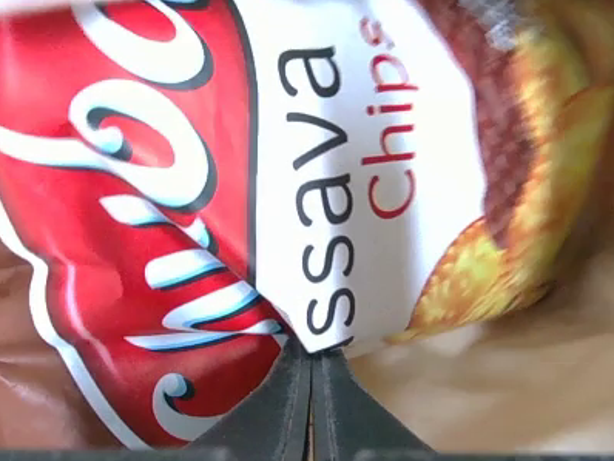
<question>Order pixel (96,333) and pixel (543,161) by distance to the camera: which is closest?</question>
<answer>Pixel (96,333) is the nearer one.</answer>
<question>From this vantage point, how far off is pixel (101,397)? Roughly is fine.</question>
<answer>Maybe 123 mm.</answer>
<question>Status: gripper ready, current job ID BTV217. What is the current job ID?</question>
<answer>BTV217</answer>
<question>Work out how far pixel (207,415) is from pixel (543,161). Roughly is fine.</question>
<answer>approx 99 mm</answer>
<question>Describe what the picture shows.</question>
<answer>A close-up of a shiny red, white and brown bag of cassava chips, with dark gripper fingers at the bottom edge.</answer>
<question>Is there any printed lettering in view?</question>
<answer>Yes, there is.</answer>
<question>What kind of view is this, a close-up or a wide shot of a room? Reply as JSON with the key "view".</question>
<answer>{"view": "close-up"}</answer>
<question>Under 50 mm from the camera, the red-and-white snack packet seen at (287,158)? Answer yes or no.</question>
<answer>no</answer>
